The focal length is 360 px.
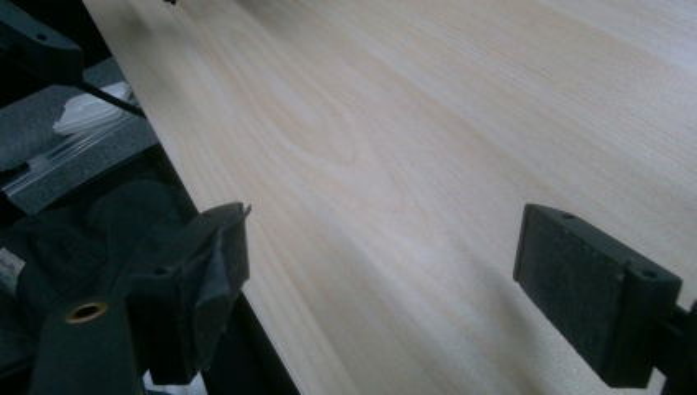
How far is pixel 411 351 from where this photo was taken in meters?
0.11

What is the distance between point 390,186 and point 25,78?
4.583 ft

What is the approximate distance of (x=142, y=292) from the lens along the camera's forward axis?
0.06 meters

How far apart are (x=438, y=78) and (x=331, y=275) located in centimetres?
10.3

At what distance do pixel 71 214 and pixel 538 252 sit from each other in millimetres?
334

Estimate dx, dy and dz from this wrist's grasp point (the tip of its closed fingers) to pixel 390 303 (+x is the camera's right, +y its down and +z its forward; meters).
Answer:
(0.005, 0.028, 0.004)

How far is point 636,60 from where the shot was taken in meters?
0.15

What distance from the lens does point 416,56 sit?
17.4 cm

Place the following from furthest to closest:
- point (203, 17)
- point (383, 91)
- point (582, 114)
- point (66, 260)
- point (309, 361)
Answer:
point (66, 260), point (203, 17), point (383, 91), point (582, 114), point (309, 361)

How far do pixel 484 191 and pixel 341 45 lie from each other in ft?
0.36

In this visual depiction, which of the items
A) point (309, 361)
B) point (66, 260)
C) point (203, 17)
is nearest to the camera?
point (309, 361)

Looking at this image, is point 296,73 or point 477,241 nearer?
point 477,241

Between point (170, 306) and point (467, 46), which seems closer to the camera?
point (170, 306)

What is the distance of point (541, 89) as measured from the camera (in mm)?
151

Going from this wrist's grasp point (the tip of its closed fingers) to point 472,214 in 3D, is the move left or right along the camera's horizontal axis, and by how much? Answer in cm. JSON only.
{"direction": "right", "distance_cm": 3.6}

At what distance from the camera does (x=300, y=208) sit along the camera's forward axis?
0.464ft

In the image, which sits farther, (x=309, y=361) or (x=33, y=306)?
(x=33, y=306)

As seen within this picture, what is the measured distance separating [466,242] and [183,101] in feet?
0.51

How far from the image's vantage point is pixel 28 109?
4.107 feet

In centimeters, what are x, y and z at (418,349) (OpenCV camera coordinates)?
(2.1, 4.6, 10.8)

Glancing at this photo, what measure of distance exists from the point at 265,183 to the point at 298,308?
2.18 inches

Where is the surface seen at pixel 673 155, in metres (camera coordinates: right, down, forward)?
(0.116, -0.015, 0.126)

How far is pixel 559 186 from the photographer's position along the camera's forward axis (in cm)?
12.7

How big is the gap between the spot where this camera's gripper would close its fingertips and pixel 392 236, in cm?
1.9

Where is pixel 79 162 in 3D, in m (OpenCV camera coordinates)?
(-0.815, -0.107, 1.078)

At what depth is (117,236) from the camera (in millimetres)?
261

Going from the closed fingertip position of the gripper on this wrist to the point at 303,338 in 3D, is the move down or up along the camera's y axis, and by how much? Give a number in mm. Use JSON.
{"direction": "down", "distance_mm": 39}
